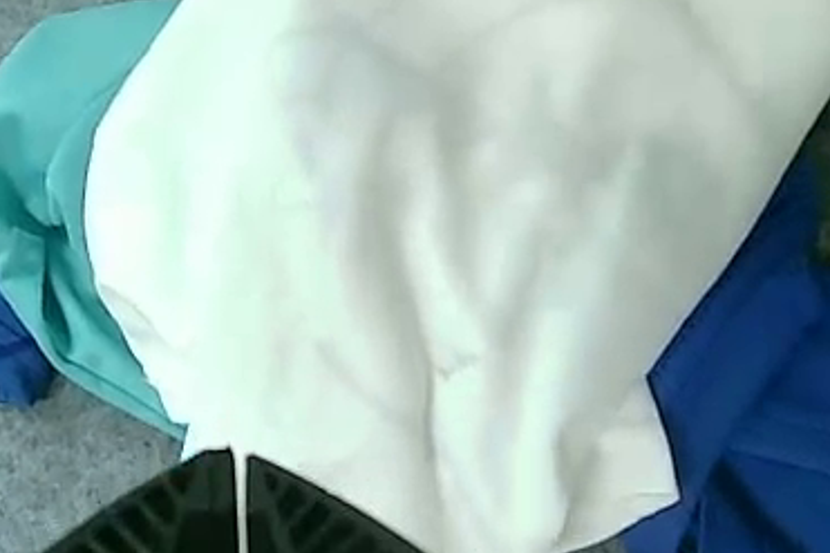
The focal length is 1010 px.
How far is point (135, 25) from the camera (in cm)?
30.9
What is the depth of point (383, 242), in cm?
24.4
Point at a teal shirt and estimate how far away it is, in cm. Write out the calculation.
Location: (32, 122)
Edge pixels: (66, 15), (68, 380)
Size in pixels = √((68 - 66)² + (380 - 15)²) = 365 px
True size ≈ 11.7 cm
Distance = focal length × true size / size in pixels = 1010 × 11.7 / 365 = 32.4 cm
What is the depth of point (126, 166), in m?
0.275
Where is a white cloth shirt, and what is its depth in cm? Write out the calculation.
Location: (479, 92)
Edge pixels: (173, 20), (729, 255)
Size in pixels = √((729 - 173)² + (255 - 20)²) = 604 px
True size ≈ 15.8 cm
Distance = focal length × true size / size in pixels = 1010 × 15.8 / 604 = 26.4 cm
